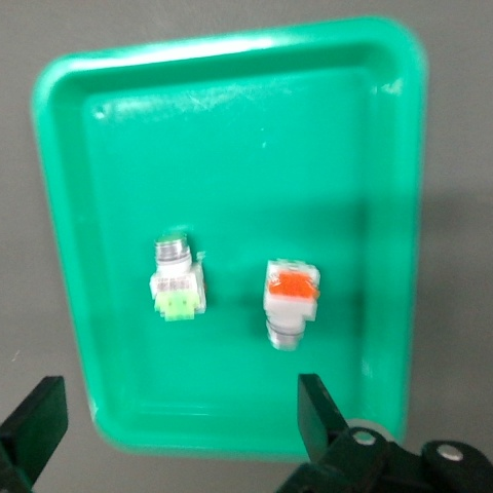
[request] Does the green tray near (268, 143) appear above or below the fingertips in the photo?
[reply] above
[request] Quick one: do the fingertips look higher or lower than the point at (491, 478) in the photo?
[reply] higher
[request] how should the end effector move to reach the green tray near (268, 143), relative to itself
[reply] 5.5 cm right, then 13.0 cm up, then 14.3 cm forward
